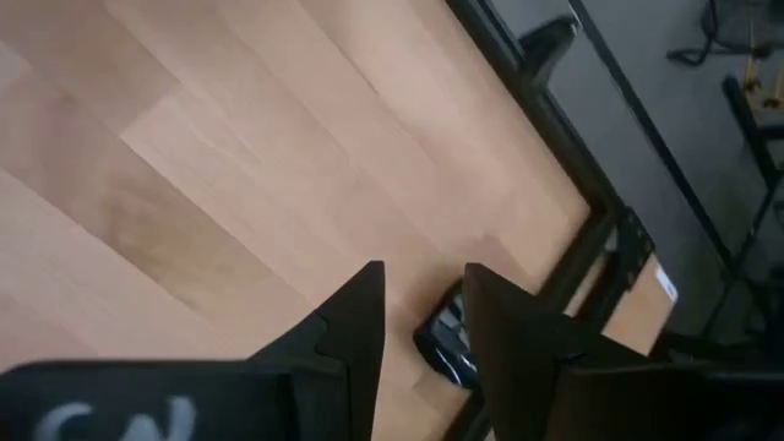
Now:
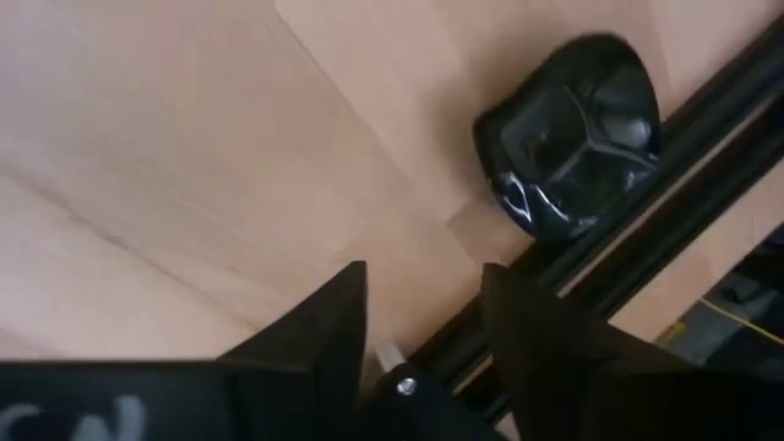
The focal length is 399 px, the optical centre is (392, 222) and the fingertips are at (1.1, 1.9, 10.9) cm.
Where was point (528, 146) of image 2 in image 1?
[451, 329]
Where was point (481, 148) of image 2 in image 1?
[418, 342]
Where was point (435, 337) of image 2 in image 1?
out of view
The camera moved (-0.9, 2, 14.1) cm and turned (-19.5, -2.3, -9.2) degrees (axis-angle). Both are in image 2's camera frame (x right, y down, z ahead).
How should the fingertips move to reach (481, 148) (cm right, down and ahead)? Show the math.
In image 1: (418, 342)
Lens distortion: small
With the camera's turn undone = (418, 342) rotated by (19.5, 2.3, 9.2) degrees = (425, 207)
Shift in y = 207 - 148 = 59 px
Pixels from centre = 207 - 222 = -15 px
Depth = (focal length * move down - pixels from centre * move ahead) / shift = (399 * 2 - (-15) * 14.1) / 59 = (798 - (-211.5)) / 59 = 1009.5 / 59 = 17.1 cm
Right of the camera = (x - centre x) * depth / focal length = (481 - 392) * 17.1 / 399 = 3.8 cm
Down from the camera = (y - centre y) * depth / focal length = (148 - 222) * 17.1 / 399 = -3.2 cm
From the fingertips = (right, down, depth) - fingertips = (3.8, -3.2, 17.1) - (1.1, 1.9, 10.9) = (2.7, -5.1, 6.2) cm
If I closed now, would that point be between the fingertips? no
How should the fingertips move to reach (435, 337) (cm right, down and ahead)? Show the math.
In image 1: out of view, so can't triangulate
Depth by eye ≈ 20.0 cm
Right of the camera = (x - centre x) * depth / focal length = (435 - 392) * 20.0 / 399 = 2.2 cm
Down from the camera = (y - centre y) * depth / focal length = (337 - 222) * 20.0 / 399 = 5.8 cm
From the fingertips = (right, down, depth) - fingertips = (2.2, 5.8, 20.0) - (1.1, 1.9, 10.9) = (1.1, 3.9, 9.1) cm
If I closed now, would that point be between the fingertips? no
